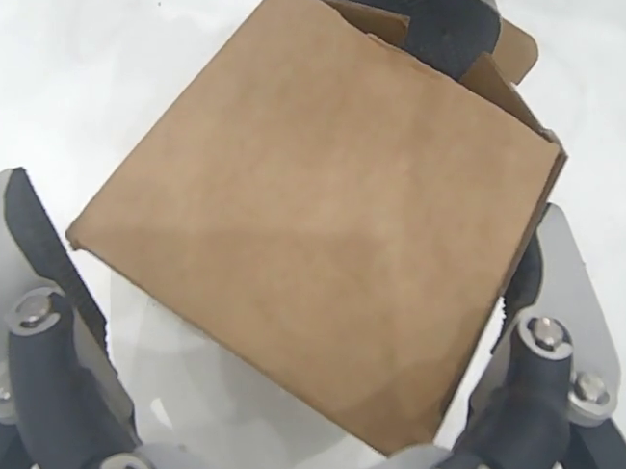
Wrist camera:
<question>To pick up the cardboard at x=332, y=206, how wide is it across?</question>
<answer>8.1 cm</answer>
